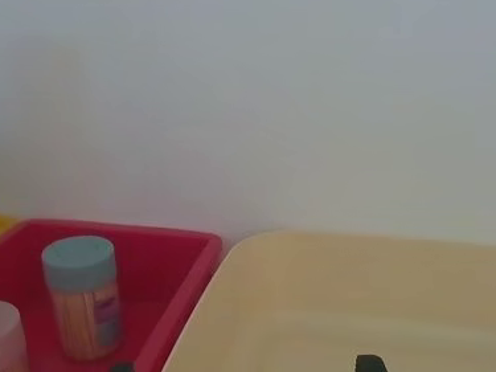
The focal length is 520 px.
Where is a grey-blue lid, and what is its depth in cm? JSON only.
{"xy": [78, 264], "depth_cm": 33.3}
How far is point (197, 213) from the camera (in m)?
0.421
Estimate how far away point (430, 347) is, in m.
0.374
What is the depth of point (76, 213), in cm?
44.4
